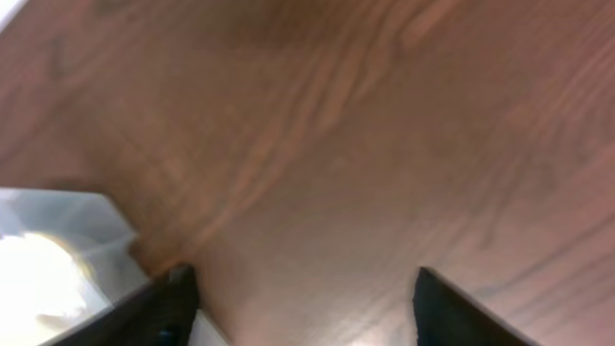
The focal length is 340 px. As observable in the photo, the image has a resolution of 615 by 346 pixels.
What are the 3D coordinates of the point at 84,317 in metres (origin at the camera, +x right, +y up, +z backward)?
(-0.222, -0.144, -0.334)

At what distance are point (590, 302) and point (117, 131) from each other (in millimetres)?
478

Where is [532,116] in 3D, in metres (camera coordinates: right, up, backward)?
(0.198, 0.050, -0.302)

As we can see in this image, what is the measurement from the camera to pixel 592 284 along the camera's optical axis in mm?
295

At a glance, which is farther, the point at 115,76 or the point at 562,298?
the point at 115,76

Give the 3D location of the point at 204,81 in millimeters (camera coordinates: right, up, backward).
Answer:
(-106, 94, -347)

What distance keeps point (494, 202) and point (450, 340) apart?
0.266 meters

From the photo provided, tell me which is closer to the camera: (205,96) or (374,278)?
(374,278)

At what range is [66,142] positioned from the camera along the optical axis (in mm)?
370

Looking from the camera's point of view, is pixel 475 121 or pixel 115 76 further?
pixel 115 76

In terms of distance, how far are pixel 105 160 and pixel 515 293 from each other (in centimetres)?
42.4

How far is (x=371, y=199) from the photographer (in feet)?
1.057

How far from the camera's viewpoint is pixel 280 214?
0.335 m

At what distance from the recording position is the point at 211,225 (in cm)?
34.5

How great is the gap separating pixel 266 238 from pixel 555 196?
0.863ft

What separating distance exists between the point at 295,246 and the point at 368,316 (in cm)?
9.4

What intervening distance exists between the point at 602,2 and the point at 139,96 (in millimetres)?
442

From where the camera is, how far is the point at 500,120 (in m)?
0.305

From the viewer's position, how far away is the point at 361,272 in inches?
12.73

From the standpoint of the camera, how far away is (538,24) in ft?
0.987

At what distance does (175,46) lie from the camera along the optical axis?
35.2cm
